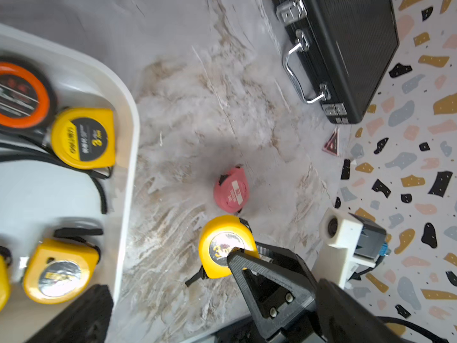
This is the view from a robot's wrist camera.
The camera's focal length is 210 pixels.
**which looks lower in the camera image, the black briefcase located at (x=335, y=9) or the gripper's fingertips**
The gripper's fingertips are lower in the camera image.

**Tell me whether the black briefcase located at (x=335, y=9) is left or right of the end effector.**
I'd say right.

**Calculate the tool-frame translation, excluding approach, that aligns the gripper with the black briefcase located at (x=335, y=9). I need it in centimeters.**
The gripper should go 17.7 cm right and 14.5 cm up.

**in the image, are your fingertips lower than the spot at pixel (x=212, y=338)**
No.

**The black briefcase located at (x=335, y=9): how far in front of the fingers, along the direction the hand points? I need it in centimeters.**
About 31.8 cm.

